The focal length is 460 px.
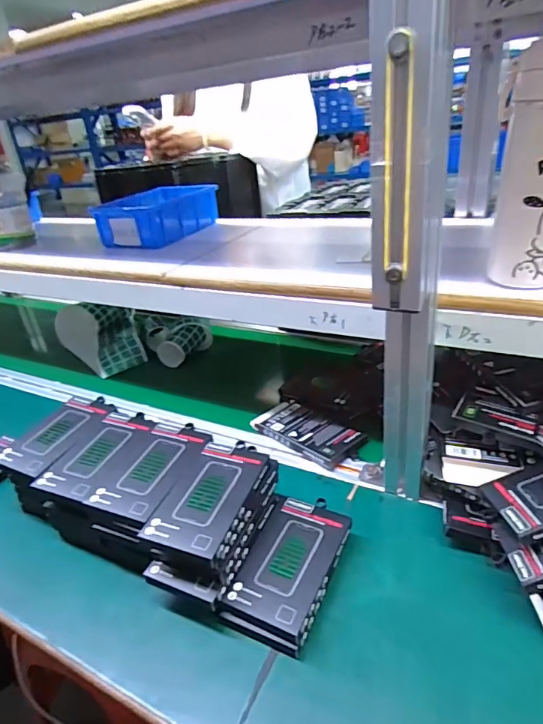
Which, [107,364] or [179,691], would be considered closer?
[179,691]

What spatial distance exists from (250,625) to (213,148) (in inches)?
38.97

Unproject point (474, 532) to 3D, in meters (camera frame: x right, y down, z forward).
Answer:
(0.197, 0.165, 0.447)

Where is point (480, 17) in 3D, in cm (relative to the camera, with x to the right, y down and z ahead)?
(25.2, -41.6, 55.7)

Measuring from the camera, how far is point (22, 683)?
2.472 feet

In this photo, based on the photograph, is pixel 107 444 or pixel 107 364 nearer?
pixel 107 444

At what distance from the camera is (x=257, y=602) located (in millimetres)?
411

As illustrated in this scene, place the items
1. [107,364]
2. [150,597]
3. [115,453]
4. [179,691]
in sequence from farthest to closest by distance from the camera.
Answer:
[107,364], [115,453], [150,597], [179,691]

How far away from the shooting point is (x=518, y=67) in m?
0.369

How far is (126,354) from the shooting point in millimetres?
869

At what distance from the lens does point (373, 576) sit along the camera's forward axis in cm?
46.2

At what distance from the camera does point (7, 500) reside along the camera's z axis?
60.1cm

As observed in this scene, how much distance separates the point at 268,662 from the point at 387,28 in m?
0.482

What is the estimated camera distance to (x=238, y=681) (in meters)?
0.383

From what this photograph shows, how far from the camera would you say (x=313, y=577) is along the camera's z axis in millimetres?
425

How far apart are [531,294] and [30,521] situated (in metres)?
0.604

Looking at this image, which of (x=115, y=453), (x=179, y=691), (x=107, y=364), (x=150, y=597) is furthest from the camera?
(x=107, y=364)

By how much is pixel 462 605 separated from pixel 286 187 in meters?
1.074

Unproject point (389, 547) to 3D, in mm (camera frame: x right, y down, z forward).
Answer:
(125, 196, 488)

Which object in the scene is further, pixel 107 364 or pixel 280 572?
pixel 107 364

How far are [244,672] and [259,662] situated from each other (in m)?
0.015

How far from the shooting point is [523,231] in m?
0.403

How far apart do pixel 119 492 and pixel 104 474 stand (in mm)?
40
